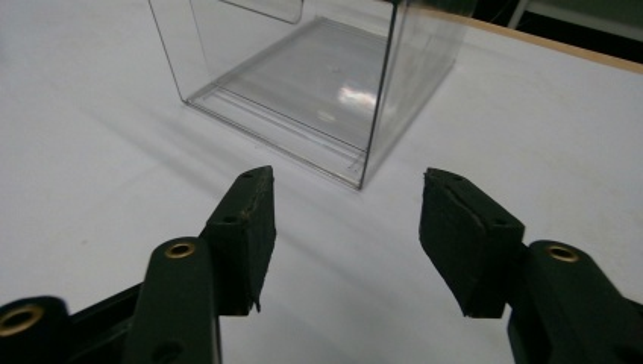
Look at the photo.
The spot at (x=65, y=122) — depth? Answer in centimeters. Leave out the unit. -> 24
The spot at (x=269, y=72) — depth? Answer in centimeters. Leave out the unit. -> 29
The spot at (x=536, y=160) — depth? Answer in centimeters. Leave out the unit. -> 23
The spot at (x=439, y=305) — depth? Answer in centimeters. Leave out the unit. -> 16
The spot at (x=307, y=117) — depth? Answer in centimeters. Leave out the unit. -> 25
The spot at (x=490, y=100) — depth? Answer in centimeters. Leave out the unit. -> 28
